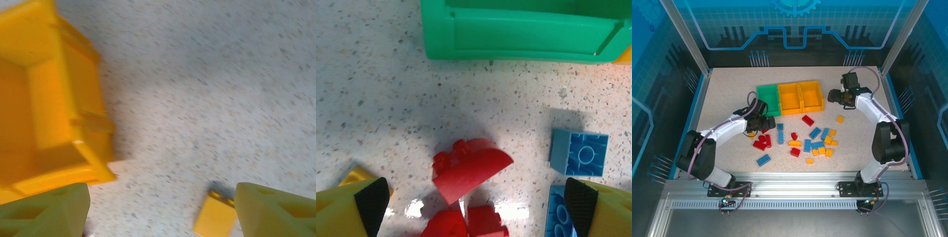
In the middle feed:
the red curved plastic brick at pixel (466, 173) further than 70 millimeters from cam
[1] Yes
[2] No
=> 1
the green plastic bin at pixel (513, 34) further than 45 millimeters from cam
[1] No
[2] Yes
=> 2
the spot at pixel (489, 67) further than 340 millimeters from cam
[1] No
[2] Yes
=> 1
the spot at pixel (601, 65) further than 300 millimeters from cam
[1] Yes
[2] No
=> 2
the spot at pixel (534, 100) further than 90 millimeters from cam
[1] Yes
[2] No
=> 1
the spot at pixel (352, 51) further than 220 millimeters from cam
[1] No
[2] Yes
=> 1
